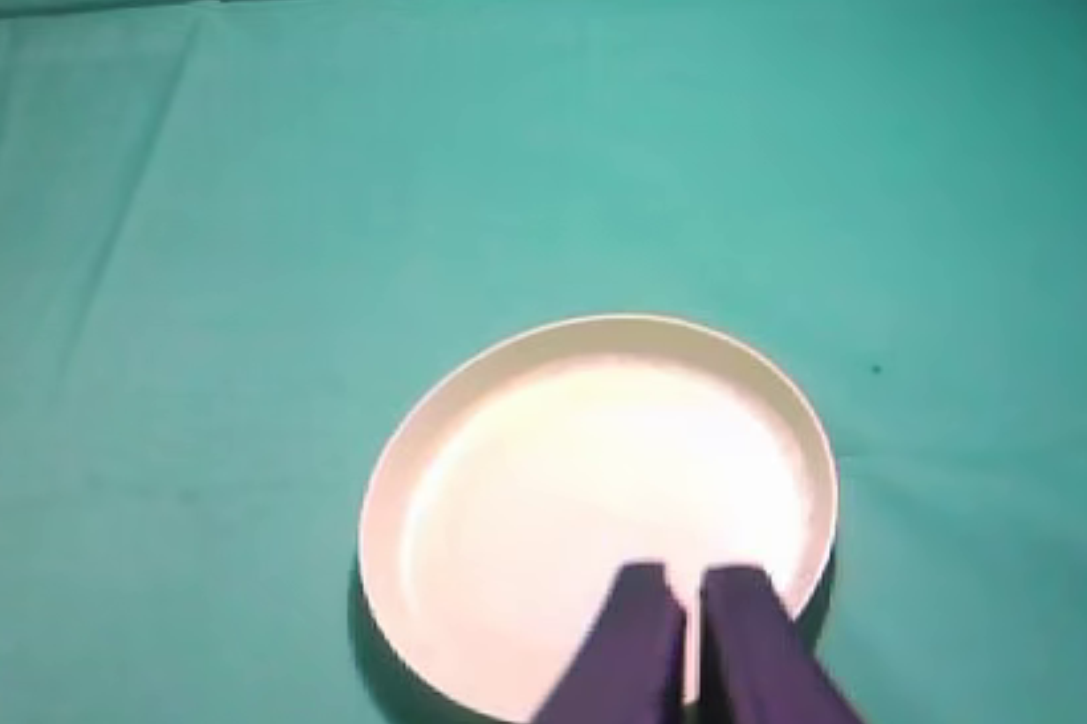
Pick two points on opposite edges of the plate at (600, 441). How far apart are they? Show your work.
True size ≈ 18.6 cm
Edges: (358, 547), (836, 480)
Size in the image = √((836 - 358)² + (547 - 480)²) = 483 px
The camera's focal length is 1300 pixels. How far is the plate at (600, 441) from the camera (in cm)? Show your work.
Depth = focal length · true size / size in the image = 1300 · 18.6 / 483 = 50.1 cm
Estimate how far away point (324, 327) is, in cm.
61.4
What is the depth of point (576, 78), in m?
0.727
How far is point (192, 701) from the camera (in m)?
0.484
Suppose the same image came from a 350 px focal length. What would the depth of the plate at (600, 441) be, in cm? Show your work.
Depth = focal length · true size / size in the image = 350 · 18.6 / 483 = 13.5 cm
